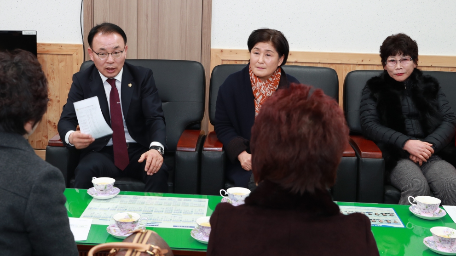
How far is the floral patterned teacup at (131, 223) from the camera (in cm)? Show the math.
Edges: (113, 219), (147, 219)
Actual span: about 11.0 cm
Apparent span = 147 - 113 = 34 px
Focal length: about 440 px
Distance = focal length * actual span / apparent span = 440 * 11.0 / 34 = 142.4 cm
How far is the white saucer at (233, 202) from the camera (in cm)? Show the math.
Edges: (221, 198), (244, 203)
Actual span: about 8.9 cm
Apparent span = sqrt((244 - 221)^2 + (203 - 198)^2) = 24 px
Distance = focal length * actual span / apparent span = 440 * 8.9 / 24 = 163.2 cm
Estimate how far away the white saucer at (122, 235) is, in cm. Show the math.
Edges: (106, 228), (145, 228)
Actual span: about 12.8 cm
Apparent span = 145 - 106 = 39 px
Distance = focal length * actual span / apparent span = 440 * 12.8 / 39 = 144.4 cm
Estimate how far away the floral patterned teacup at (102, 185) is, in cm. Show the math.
Edges: (91, 180), (115, 180)
Actual span: about 9.6 cm
Apparent span = 115 - 91 = 24 px
Distance = focal length * actual span / apparent span = 440 * 9.6 / 24 = 176.0 cm
